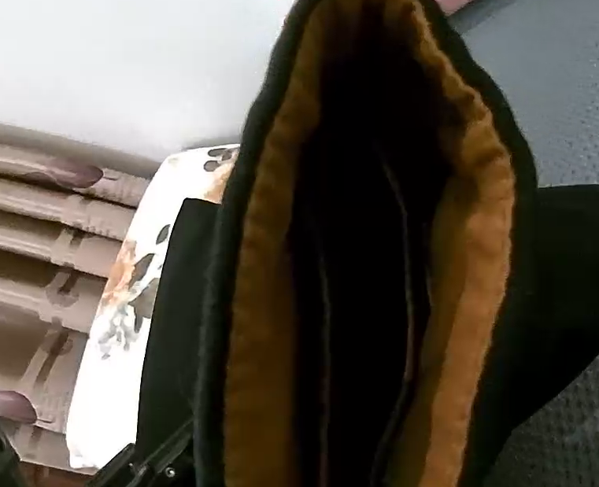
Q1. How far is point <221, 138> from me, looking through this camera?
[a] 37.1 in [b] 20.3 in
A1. [a] 37.1 in

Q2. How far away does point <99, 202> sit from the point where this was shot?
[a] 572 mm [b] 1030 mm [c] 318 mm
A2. [b] 1030 mm

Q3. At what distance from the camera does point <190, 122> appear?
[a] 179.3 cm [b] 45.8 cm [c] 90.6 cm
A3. [c] 90.6 cm

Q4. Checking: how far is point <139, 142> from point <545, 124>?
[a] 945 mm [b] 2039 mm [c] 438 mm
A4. [a] 945 mm

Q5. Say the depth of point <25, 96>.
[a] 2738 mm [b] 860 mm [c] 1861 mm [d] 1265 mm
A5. [b] 860 mm

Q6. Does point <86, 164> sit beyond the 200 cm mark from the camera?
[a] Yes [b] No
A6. [b] No

